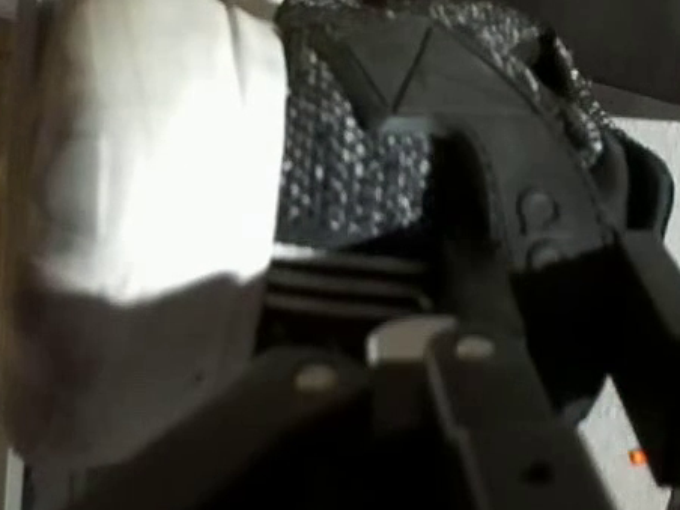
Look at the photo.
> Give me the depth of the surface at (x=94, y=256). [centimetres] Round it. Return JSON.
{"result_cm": 15}
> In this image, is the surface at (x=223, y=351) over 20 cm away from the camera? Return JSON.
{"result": false}
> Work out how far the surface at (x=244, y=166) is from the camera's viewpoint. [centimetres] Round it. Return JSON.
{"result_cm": 16}
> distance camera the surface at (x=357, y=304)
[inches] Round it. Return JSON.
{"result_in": 6}
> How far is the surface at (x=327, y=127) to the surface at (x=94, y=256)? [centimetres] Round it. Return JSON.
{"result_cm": 4}
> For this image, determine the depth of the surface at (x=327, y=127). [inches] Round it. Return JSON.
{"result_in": 6}
